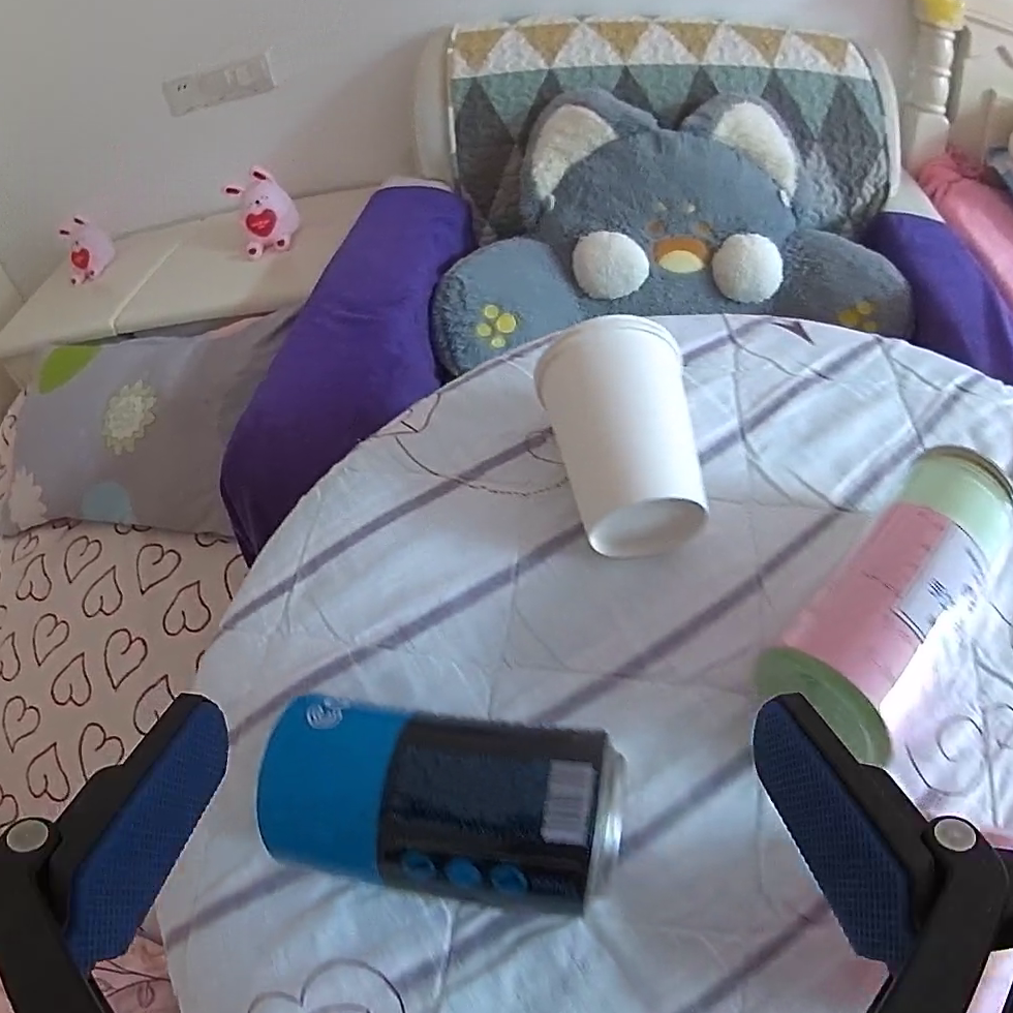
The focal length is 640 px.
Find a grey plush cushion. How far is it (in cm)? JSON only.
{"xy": [665, 248], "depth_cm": 72.5}
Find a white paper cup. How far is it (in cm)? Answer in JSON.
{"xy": [623, 435], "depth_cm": 25.3}
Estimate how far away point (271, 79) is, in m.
0.944
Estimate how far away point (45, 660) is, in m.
0.793
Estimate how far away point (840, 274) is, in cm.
66.2
